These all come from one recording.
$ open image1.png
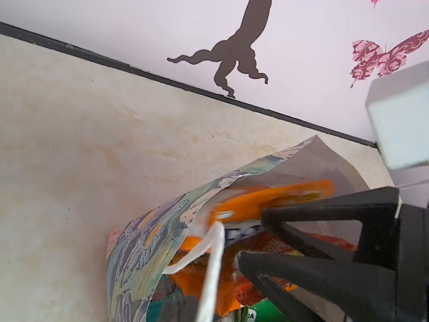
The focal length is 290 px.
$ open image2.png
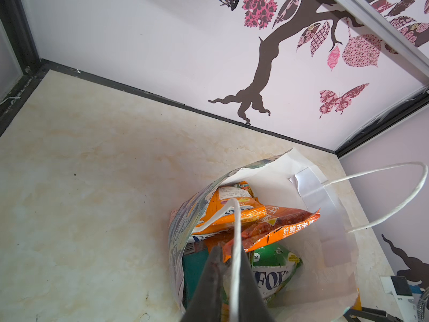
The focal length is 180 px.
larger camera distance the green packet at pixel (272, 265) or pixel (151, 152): pixel (151, 152)
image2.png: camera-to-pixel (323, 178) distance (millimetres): 257
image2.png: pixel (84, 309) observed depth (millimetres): 294
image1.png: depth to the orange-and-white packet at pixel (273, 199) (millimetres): 223
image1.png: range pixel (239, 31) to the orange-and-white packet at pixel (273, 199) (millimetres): 453
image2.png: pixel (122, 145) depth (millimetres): 440
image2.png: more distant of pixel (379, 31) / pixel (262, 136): pixel (262, 136)
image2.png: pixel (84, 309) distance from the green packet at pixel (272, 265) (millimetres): 288
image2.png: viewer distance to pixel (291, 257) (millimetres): 252
